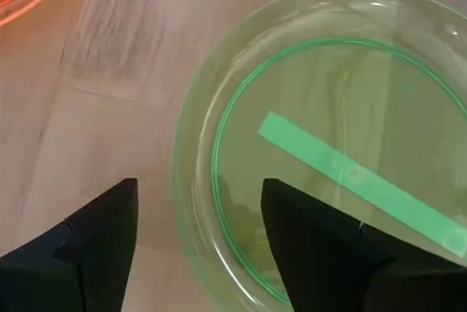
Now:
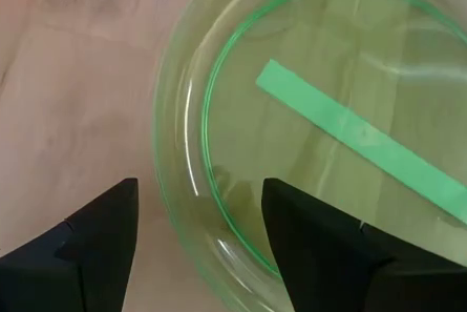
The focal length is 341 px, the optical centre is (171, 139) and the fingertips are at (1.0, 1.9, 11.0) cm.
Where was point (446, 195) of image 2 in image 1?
[427, 223]
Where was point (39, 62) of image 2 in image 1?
[70, 121]
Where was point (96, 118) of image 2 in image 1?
[121, 167]
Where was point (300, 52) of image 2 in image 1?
[297, 103]
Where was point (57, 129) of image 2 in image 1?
[88, 178]
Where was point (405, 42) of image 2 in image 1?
[390, 90]
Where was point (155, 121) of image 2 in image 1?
[173, 162]
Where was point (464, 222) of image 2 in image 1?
[444, 247]
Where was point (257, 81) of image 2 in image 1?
[259, 131]
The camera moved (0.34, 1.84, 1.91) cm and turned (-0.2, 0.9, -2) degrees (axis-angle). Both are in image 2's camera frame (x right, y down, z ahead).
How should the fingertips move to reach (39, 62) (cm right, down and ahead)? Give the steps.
In image 1: (70, 121)
Lens distortion: small
With the camera's turn undone = (70, 121) rotated by (0.2, -0.9, 2) degrees = (65, 116)
Disparity in y = 116 - 62 = 54 px
Pixels from centre = 116 - 139 = -23 px
Depth = (focal length · move down - pixels from centre · move ahead) / disparity = (341 · 1.84 - (-23) · 1.91) / 54 = (627.44 - (-43.93)) / 54 = 671.37 / 54 = 12.4 cm
Right of the camera = (x - centre x) · depth / focal length = (39 - 171) · 12.4 / 341 = -4.8 cm
Down from the camera = (y - centre y) · depth / focal length = (62 - 139) · 12.4 / 341 = -2.8 cm
From the fingertips = (right, down, depth) - fingertips = (-4.8, -2.8, 12.4) - (1.0, 1.9, 11.0) = (-5.8, -4.7, 1.4) cm
If I closed now, would that point be between the fingertips? no
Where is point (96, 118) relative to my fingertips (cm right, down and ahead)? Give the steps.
In image 1: (121, 167)
Lens distortion: small
With the camera's turn undone = (121, 167) rotated by (0.2, -0.9, 2) degrees = (115, 164)
Disparity in y = 164 - 118 = 46 px
Pixels from centre = 164 - 139 = 25 px
Depth = (focal length · move down - pixels from centre · move ahead) / disparity = (341 · 1.84 - 25 · 1.91) / 46 = (627.44 - 47.75) / 46 = 579.69 / 46 = 12.6 cm
Right of the camera = (x - centre x) · depth / focal length = (96 - 171) · 12.6 / 341 = -2.8 cm
Down from the camera = (y - centre y) · depth / focal length = (118 - 139) · 12.6 / 341 = -0.8 cm
From the fingertips = (right, down, depth) - fingertips = (-2.8, -0.8, 12.6) - (1.0, 1.9, 11.0) = (-3.8, -2.7, 1.6) cm
If I closed now, would that point be between the fingertips? no
